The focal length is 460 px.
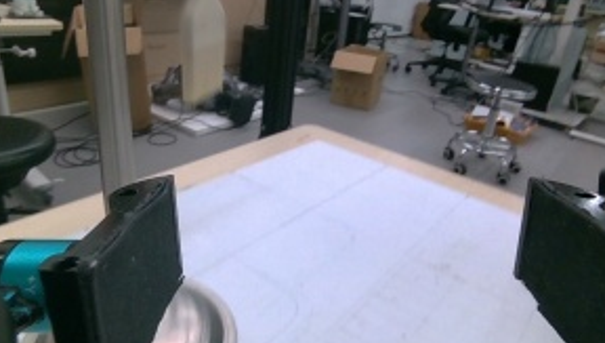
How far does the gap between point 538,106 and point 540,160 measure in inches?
34.48

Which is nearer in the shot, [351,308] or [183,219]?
[351,308]

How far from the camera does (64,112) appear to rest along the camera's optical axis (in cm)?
248.6

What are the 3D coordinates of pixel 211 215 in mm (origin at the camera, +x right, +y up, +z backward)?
(-100, -49, -501)

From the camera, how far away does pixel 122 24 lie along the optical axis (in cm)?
24.0

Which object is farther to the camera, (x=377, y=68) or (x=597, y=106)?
(x=597, y=106)

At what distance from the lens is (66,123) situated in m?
2.370

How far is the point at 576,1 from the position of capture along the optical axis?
3297 millimetres

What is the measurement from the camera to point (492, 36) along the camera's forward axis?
159.29 inches

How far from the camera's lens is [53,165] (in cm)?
193.3

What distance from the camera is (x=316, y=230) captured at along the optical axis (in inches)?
19.48

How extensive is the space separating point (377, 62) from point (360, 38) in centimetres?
91.3

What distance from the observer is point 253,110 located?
2.537m

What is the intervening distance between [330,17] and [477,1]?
119.3 cm

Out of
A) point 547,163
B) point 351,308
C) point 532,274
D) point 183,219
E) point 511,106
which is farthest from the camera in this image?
point 511,106

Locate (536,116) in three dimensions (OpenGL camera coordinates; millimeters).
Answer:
(1662, 387, -3223)

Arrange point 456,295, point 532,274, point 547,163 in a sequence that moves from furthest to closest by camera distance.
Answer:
point 547,163 > point 456,295 > point 532,274

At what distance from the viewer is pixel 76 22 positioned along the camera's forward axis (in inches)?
89.02

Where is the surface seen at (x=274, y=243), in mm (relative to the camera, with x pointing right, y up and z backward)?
(-29, -73, -467)

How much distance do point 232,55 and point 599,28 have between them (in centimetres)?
264.5

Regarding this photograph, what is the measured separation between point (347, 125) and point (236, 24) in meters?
1.234

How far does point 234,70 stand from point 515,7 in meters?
2.336

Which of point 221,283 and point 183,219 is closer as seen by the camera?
point 221,283
